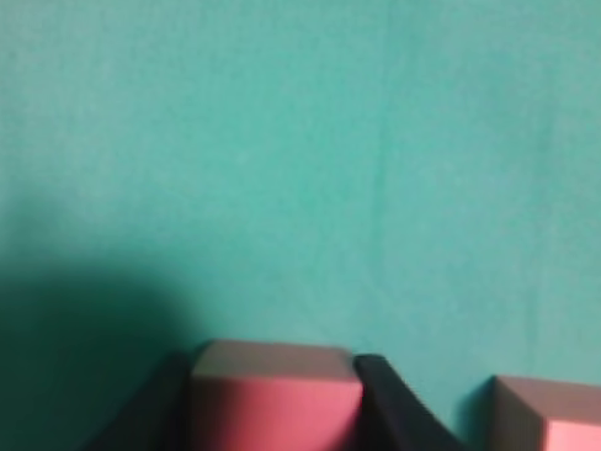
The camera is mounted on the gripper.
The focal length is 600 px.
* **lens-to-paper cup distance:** Not in view.
* **depth reading for the spot at pixel (128, 446):** 82 mm.
* **the spot at pixel (229, 85) depth from viewpoint:** 136 mm.
